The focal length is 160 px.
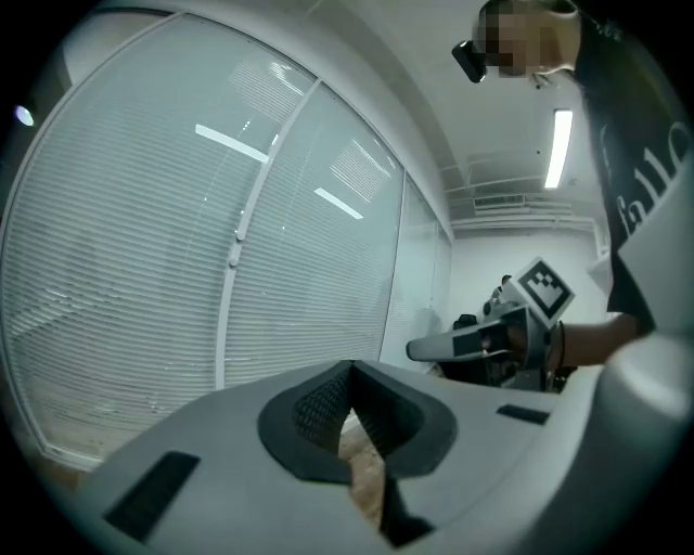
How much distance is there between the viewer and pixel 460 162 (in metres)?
2.110

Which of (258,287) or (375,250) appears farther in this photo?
(375,250)

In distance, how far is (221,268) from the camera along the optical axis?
0.523 m

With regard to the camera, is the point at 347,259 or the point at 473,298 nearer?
the point at 347,259

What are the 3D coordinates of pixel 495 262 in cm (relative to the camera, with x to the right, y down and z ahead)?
(306.6, -30.9, 274.7)

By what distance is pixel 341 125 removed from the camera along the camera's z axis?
2.916ft

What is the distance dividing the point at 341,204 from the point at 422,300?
1561mm

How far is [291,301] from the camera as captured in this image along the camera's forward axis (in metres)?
0.731

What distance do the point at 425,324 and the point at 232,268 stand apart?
7.355 feet

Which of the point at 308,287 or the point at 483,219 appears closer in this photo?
the point at 308,287

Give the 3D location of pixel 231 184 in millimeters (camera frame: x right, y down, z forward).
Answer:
(-465, -370, 518)

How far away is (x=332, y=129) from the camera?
843 mm

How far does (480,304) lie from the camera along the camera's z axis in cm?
278.5

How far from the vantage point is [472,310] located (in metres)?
2.857

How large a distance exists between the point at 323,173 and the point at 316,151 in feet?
0.471

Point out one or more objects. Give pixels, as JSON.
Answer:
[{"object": "blinds", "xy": [130, 271]}]

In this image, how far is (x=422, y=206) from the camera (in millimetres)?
1863

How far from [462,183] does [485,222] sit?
0.905 meters
